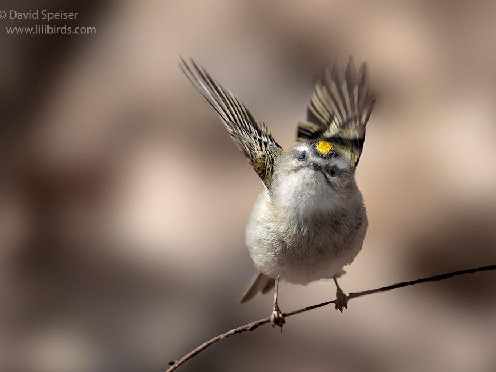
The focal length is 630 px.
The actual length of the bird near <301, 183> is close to 0.093 m.
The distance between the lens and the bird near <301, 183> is 0.209 m.
